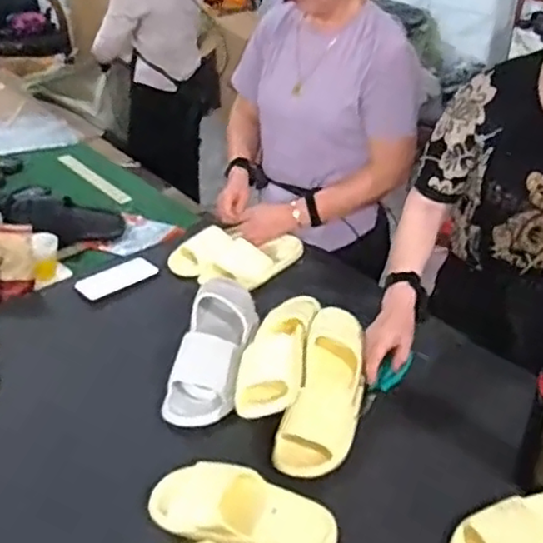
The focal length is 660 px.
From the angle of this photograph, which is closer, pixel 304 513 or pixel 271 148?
pixel 304 513

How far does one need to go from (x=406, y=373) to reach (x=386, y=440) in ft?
0.370

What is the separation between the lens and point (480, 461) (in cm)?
97.6

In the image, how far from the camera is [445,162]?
1150 mm

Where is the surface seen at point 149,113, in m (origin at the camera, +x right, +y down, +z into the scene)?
(-0.423, -0.550, 2.259)

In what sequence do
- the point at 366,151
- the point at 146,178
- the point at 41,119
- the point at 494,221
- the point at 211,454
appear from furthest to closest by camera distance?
the point at 41,119 → the point at 146,178 → the point at 366,151 → the point at 494,221 → the point at 211,454

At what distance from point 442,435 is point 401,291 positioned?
9.41 inches

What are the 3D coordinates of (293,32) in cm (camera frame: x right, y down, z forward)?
(4.8, -52.2, 138.2)

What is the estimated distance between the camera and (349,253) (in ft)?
4.862

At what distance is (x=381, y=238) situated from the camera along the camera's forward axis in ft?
4.810

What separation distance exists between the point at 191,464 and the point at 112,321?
0.423 meters

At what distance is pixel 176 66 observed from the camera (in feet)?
7.297

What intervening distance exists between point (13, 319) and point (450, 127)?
0.906 m

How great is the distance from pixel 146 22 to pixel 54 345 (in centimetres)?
128.4

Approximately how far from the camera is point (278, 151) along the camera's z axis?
1473mm

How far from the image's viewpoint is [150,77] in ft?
7.284

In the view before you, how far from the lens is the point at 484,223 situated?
1148mm

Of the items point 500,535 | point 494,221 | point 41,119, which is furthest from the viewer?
point 41,119

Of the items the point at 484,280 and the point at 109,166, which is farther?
the point at 109,166

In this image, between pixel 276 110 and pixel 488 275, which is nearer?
pixel 488 275

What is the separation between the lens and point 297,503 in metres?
0.921

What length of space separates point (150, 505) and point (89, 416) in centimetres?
20.4

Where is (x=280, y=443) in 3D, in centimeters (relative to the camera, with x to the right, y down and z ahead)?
(1.5, 24.8, 100.4)
